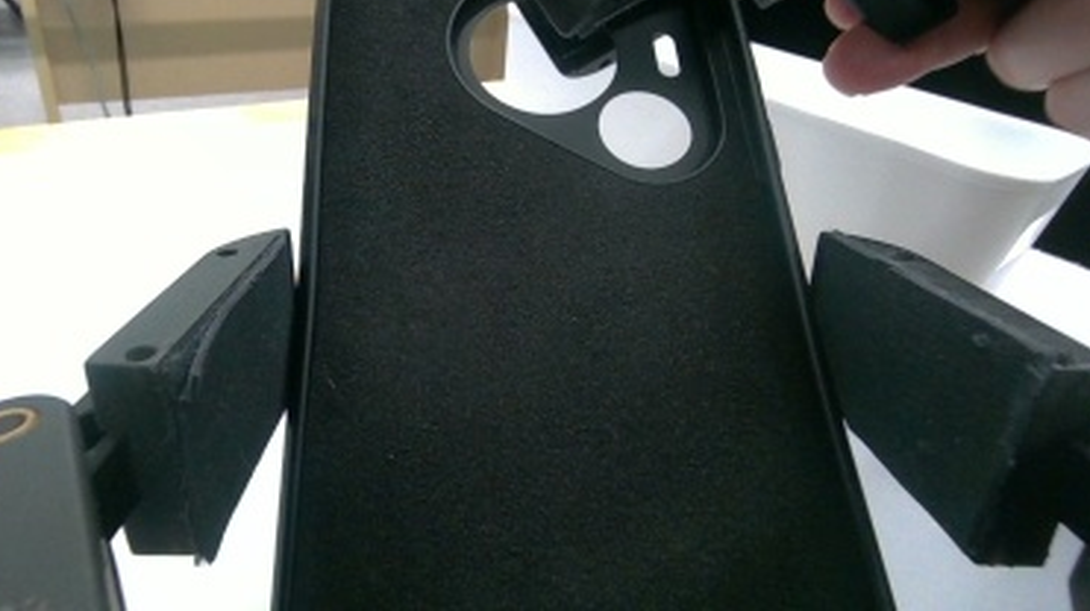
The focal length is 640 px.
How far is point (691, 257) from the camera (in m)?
0.093
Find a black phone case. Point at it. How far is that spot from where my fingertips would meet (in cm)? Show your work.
Where the fingertips would meet: pixel (542, 270), depth ~ 11.2 cm
Black phone case: pixel (568, 450), depth ~ 8.1 cm
Ahead = object depth - fingertip depth = 8.1 - 11.2 = -3.1 cm
Right of the fingertips ~ 0.1 cm
Down from the fingertips ~ 2.2 cm
Straight-line distance = sqrt(ahead**2 + right**2 + down**2) = sqrt((-3.1)**2 + 0.1**2 + 2.2**2) = 3.8 cm
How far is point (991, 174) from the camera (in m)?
0.212
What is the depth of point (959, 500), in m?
0.068
